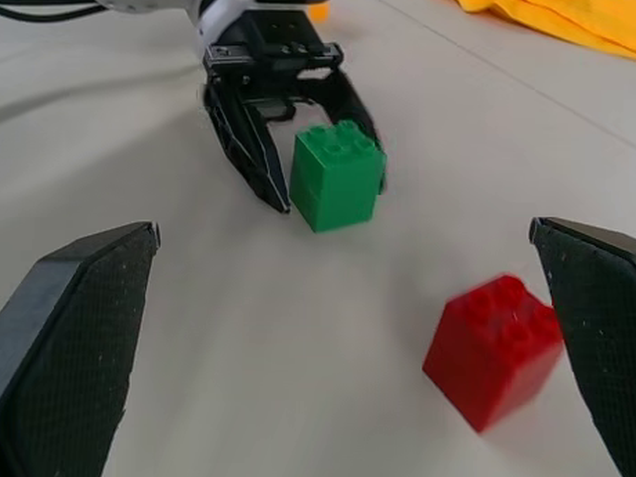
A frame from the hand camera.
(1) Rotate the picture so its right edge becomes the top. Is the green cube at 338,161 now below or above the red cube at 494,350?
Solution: below
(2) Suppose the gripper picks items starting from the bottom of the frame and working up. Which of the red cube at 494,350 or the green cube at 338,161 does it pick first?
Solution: the red cube
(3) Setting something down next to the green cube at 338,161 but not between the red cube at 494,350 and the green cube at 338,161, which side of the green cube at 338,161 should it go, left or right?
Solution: left
